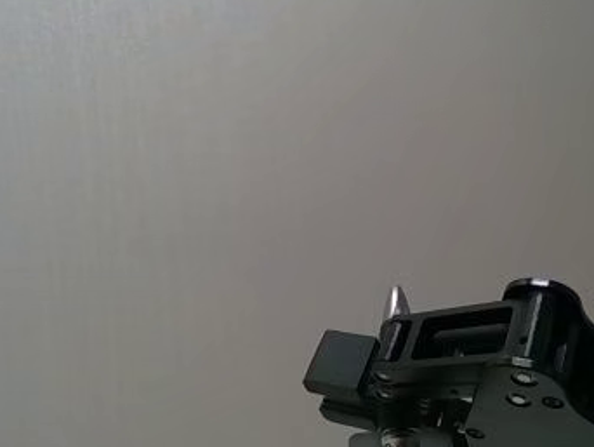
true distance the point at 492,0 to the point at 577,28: 3 inches
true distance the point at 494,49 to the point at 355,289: 7 inches
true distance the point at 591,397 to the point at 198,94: 12 inches
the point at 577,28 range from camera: 18 inches
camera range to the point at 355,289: 16 inches
